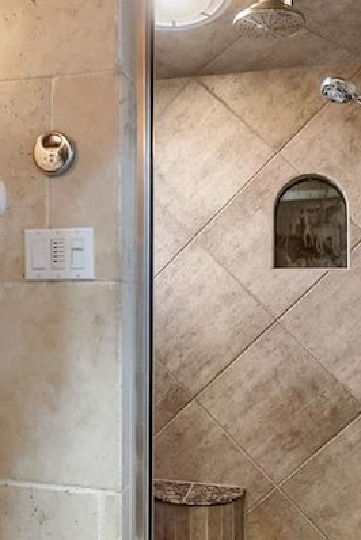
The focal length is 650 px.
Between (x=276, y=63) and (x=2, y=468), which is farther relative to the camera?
(x=276, y=63)

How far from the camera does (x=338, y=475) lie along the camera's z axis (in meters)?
2.51

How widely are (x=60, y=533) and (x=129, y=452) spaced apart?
243mm

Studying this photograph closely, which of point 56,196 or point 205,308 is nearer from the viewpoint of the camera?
point 56,196

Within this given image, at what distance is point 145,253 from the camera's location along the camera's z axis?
154cm

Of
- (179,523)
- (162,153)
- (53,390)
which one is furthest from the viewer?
(162,153)

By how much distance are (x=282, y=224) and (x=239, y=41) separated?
2.28 ft

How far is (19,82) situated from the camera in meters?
1.50

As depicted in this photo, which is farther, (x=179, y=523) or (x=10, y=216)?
(x=179, y=523)

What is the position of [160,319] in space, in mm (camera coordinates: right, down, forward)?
(-87, 214, 2734)

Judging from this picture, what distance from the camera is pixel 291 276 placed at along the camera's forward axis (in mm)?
2637

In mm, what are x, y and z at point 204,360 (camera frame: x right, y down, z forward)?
(92, 375, 2668)

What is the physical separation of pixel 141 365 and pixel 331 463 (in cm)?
134

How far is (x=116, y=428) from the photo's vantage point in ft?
4.56

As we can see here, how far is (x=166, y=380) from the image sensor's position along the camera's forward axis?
8.84 ft

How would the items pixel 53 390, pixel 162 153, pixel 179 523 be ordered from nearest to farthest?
pixel 53 390, pixel 179 523, pixel 162 153

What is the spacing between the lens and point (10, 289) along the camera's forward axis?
1469 mm

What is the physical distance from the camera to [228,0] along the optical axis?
2.18 metres

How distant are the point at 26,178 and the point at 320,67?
1.57 metres

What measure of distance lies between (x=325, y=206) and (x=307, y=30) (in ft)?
2.09

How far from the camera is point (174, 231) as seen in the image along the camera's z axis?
276cm

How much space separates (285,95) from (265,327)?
0.90 m

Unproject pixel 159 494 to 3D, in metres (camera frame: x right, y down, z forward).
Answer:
(-0.08, 0.87, 2.46)
